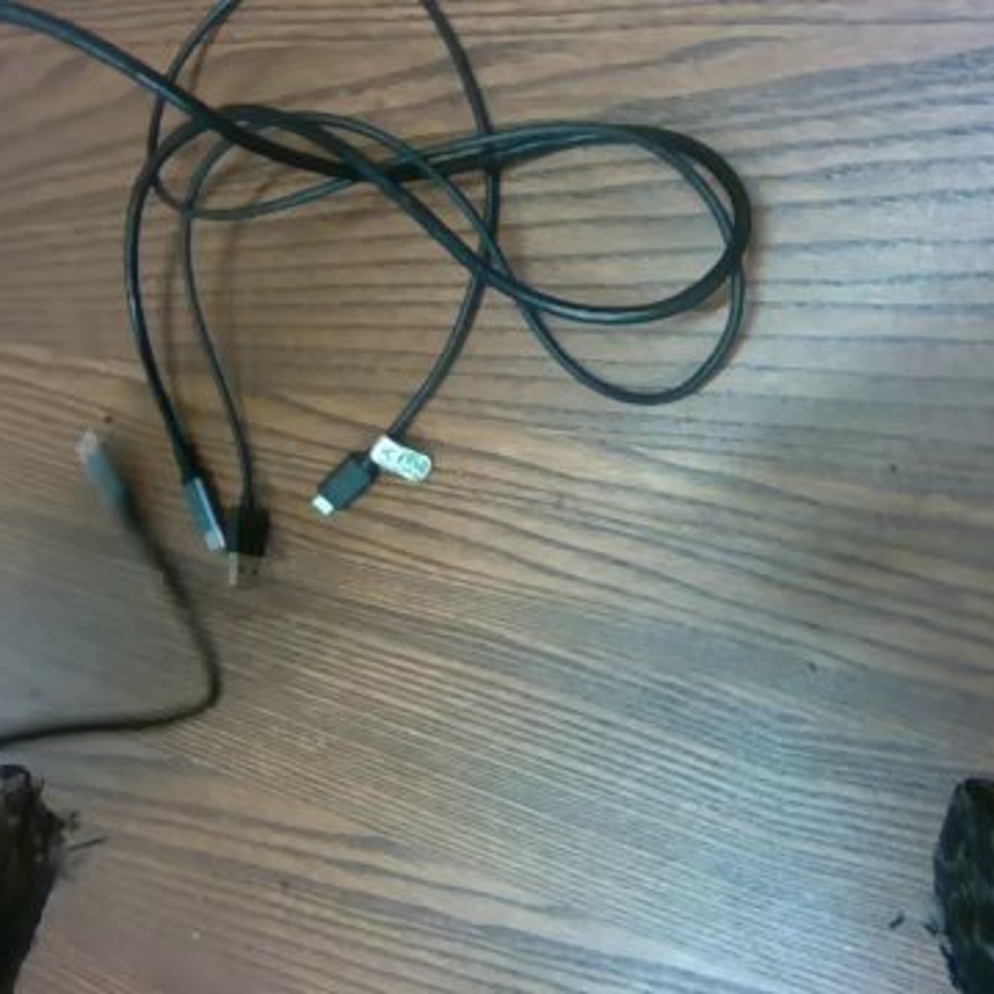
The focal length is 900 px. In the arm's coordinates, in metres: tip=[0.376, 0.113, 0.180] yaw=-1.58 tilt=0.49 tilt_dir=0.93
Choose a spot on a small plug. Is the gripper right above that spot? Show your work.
Small plug: pixel (346, 481)
Where the gripper would land: (761, 526)
Error right in the image ≈ -0.143 m
Error up in the image ≈ 0.005 m
Image right, in the arm's axes = (cos(yaw), sin(yaw)) = (cos(-1.58), sin(-1.58)) = (-0.009, -1.000)
Image up, in the arm's axes = (-sin(yaw), cos(yaw)) = (1.000, -0.009)
Move = error right × image right + error up × image up = -0.143 × (-0.009, -1.000) + 0.005 × (1.000, -0.009) = (0.006, 0.143) m
Target = tip + move = (0.376, 0.113) + (0.006, 0.143) = (0.382, 0.256) m
Length of the move = √(0.006² + 0.143²) = 0.143 m
Lined up (within 0.02 m)? 0.143 ≥ 0.02, so no
